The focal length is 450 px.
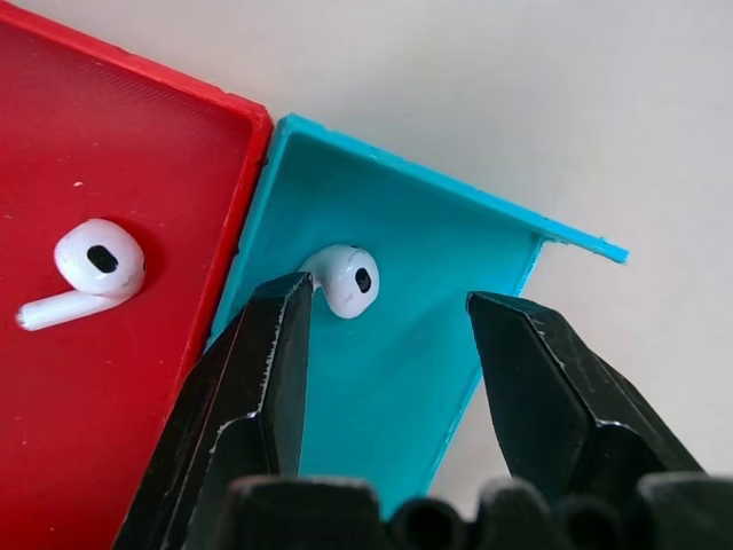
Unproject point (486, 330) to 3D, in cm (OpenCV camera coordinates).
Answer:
(2.8, 1.2, 10.0)

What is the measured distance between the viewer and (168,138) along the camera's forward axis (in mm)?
93

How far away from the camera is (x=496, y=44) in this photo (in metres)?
0.11

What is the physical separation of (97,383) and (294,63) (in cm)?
8.7

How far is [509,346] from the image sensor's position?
8.4 centimetres

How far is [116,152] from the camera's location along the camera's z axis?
0.305 feet

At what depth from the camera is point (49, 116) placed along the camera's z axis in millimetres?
89

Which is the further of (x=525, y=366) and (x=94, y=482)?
(x=94, y=482)

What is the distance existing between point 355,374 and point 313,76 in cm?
7.1

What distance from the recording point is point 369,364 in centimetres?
11.4

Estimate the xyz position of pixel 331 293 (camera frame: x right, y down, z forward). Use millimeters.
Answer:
(-6, 4, 99)

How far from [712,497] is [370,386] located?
0.243ft

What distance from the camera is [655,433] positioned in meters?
0.06

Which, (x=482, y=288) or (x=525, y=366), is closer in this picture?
(x=525, y=366)

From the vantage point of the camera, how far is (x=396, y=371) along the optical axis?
0.12 m

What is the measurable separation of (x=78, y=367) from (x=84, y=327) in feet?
0.03
